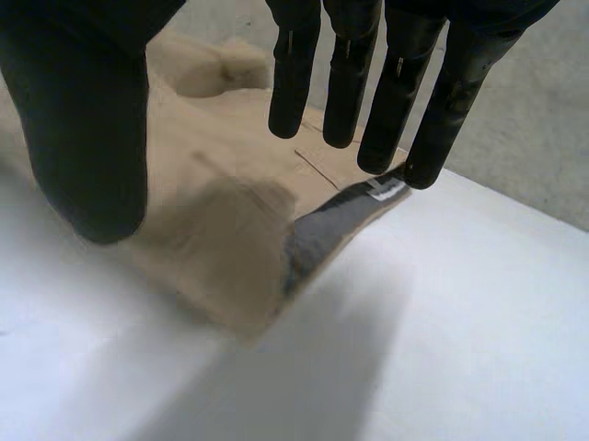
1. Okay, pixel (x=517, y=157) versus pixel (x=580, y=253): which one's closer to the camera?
pixel (x=580, y=253)
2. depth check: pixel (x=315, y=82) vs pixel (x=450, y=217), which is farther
pixel (x=315, y=82)
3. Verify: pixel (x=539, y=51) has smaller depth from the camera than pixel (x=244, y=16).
yes
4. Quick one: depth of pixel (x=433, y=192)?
51.0 cm
